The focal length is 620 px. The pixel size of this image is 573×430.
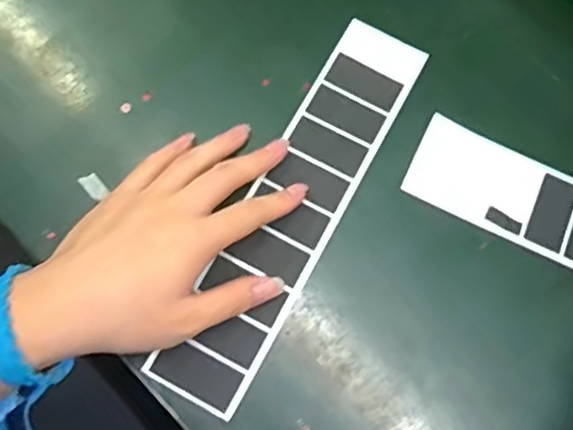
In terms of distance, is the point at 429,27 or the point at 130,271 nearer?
the point at 130,271

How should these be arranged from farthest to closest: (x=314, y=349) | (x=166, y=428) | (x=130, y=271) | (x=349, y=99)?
(x=166, y=428) → (x=349, y=99) → (x=314, y=349) → (x=130, y=271)

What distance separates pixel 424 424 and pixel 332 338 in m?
0.070

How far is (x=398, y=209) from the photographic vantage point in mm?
393

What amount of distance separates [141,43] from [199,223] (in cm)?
14.8

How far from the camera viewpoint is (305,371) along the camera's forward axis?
0.362 m

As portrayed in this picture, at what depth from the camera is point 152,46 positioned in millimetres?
416

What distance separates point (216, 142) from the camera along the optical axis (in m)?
0.388

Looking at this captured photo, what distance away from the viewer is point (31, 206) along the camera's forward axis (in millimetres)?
383

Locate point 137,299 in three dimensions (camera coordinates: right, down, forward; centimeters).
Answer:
(-7.6, 4.4, 32.3)

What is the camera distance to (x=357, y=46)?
0.425m

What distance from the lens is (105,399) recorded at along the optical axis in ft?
1.606

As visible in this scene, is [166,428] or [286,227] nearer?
[286,227]

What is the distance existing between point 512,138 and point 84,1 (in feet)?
1.002

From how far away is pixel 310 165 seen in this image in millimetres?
397

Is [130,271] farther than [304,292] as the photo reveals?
No

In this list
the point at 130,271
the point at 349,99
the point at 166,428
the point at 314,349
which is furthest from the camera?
the point at 166,428

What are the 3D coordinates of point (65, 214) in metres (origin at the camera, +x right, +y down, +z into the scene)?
(-0.135, -0.001, 0.383)

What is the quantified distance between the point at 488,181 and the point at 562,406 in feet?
0.464

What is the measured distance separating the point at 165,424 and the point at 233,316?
7.42 inches

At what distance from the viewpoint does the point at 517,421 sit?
1.179ft

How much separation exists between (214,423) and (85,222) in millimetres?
134

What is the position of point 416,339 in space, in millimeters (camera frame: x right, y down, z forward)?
(78, 74, 371)
